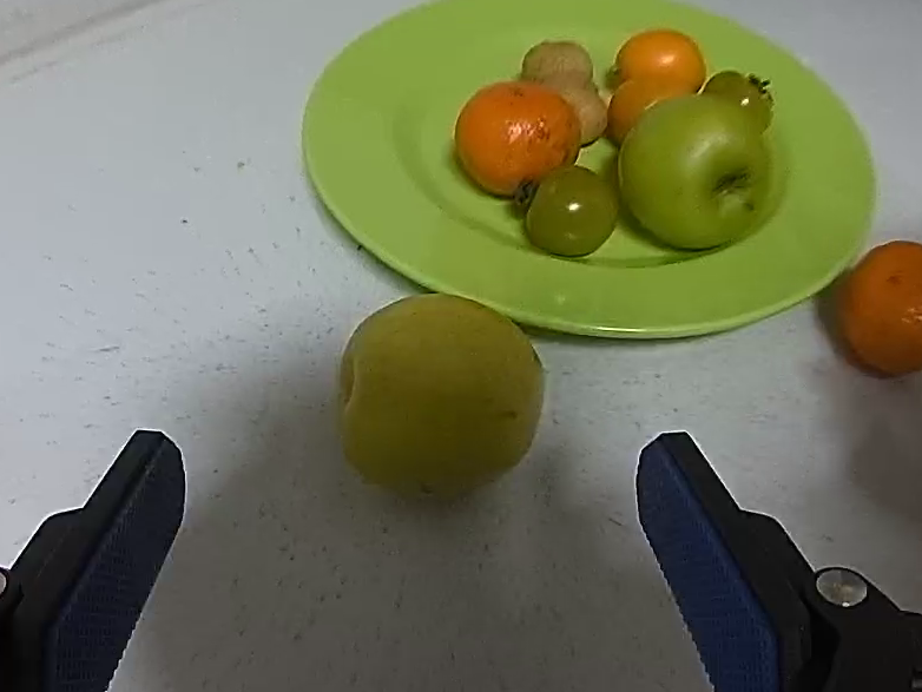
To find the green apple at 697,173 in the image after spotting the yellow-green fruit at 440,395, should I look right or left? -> Right.
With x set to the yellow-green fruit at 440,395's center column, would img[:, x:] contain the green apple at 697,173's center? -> Yes.
